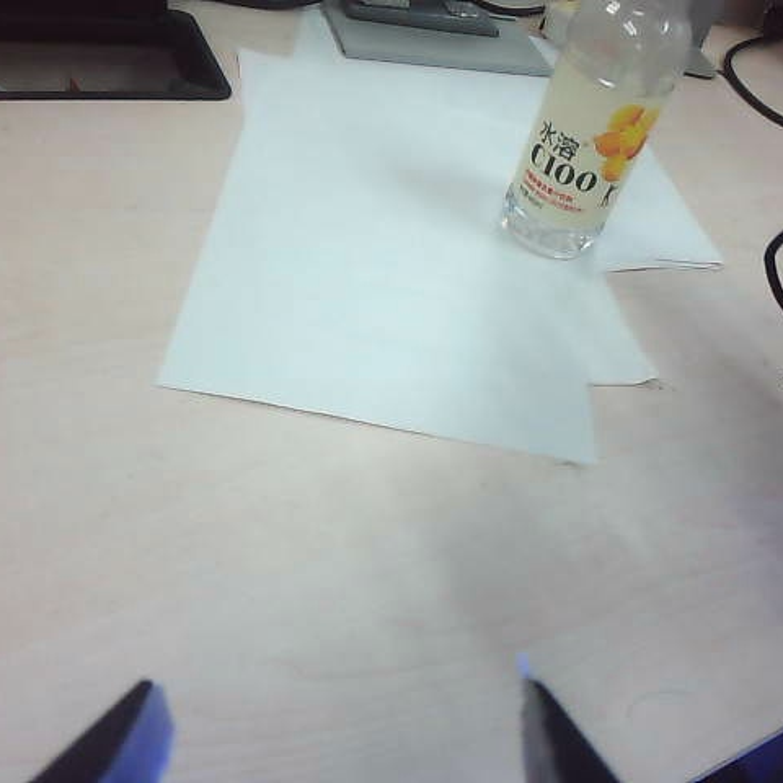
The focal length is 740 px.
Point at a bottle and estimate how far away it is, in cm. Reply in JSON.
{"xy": [620, 64], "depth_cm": 37.4}
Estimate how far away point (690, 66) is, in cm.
71.5
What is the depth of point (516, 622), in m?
0.297
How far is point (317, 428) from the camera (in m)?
0.334
